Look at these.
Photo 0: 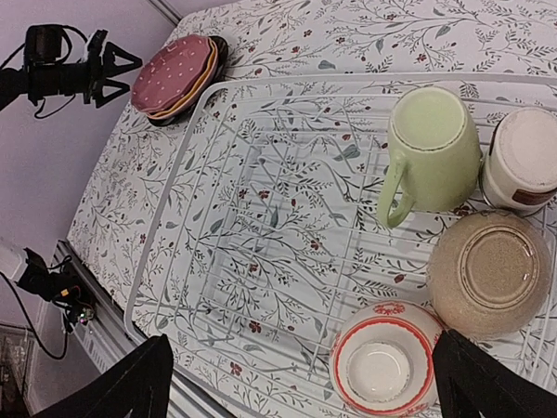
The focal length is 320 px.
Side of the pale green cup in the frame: right.
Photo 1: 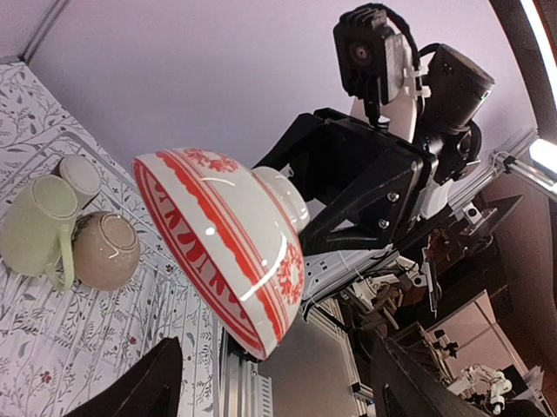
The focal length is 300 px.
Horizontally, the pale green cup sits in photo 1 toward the left.
